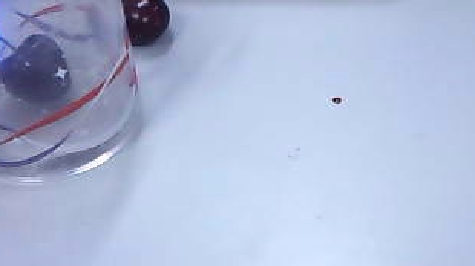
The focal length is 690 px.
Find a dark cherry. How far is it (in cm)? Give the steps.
Location: (36, 75)
Edge pixels: (12, 95), (60, 51)
Apparent span = sqrt((60 - 12)^2 + (95 - 51)^2) = 65 px
Physical span ≈ 2.4 cm
Distance = focal length * physical span / apparent span = 690 * 2.4 / 65 = 25.5 cm
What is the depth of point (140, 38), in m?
0.34
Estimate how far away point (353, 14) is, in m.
0.36
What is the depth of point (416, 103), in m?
0.30
